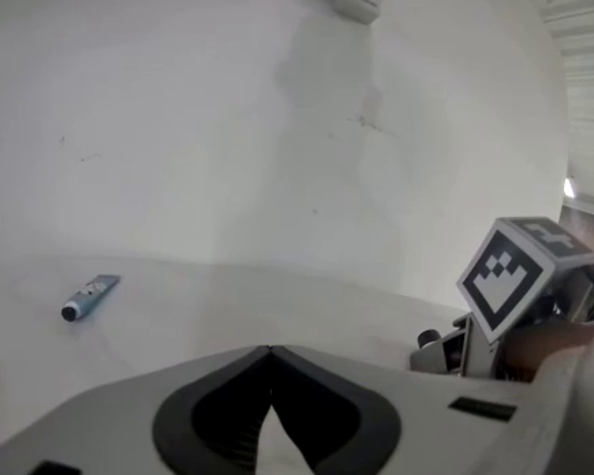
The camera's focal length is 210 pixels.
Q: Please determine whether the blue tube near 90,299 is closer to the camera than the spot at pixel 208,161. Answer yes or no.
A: Yes.
